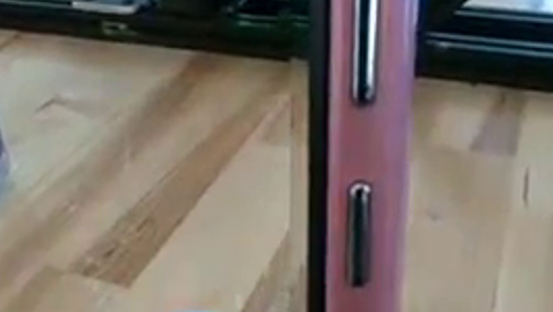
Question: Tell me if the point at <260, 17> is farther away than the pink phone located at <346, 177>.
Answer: Yep.

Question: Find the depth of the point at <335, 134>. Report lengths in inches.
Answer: Somewhere near 2.5 in.

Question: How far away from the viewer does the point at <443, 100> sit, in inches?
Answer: 14.8 in from the camera.

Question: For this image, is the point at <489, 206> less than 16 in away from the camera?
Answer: Yep.

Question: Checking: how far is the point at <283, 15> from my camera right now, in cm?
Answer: Its depth is about 43.9 cm.

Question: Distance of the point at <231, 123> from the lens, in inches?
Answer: About 14.4 in from the camera.

